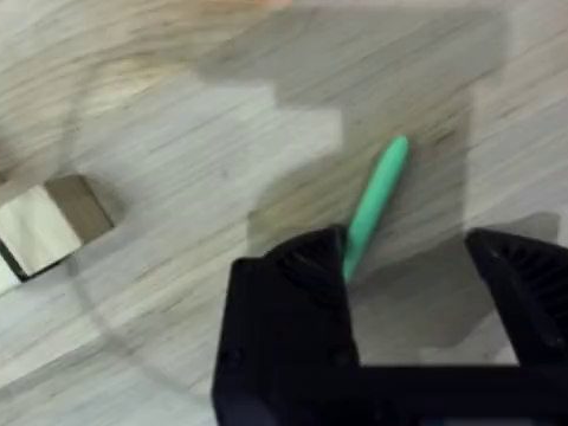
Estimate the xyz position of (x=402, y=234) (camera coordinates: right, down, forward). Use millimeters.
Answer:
(57, 10, 202)

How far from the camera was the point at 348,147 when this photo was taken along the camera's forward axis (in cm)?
19.6

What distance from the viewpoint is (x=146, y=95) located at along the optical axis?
197mm

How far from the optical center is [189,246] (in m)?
0.209

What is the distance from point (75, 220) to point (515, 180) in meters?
0.195

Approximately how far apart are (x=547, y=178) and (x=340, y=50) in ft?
0.367

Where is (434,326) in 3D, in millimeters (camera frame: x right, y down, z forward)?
(75, 56, 210)

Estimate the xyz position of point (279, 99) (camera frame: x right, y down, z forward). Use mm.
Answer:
(-2, -50, 194)

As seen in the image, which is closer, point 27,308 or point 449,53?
point 449,53

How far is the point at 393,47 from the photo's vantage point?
187mm

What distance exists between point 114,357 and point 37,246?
0.074 metres

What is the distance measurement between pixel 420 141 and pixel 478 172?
0.031m

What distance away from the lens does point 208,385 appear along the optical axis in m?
0.222

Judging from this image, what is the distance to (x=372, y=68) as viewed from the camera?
0.189 m

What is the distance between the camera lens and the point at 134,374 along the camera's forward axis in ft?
0.733

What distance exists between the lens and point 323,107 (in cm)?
19.3

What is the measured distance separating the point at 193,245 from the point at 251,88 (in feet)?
0.257

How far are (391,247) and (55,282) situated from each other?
16.4 cm

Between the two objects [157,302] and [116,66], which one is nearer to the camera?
[116,66]

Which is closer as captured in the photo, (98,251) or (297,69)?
(297,69)

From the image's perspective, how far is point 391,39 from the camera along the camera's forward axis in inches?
7.32
